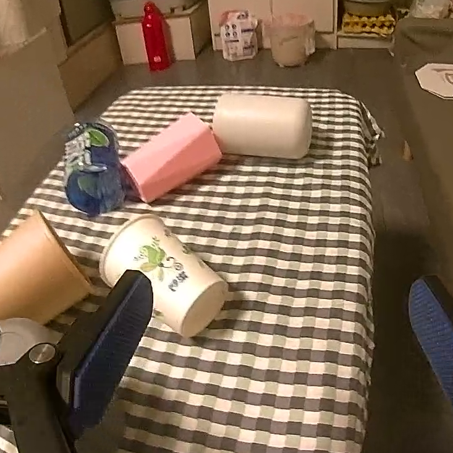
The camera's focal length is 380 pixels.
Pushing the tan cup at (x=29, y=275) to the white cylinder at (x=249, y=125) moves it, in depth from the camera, farther
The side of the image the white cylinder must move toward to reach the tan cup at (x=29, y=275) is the left.
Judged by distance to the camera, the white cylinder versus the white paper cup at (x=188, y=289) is farther.
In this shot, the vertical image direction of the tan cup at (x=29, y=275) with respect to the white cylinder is down.
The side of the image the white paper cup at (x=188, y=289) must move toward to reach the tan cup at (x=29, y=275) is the left.
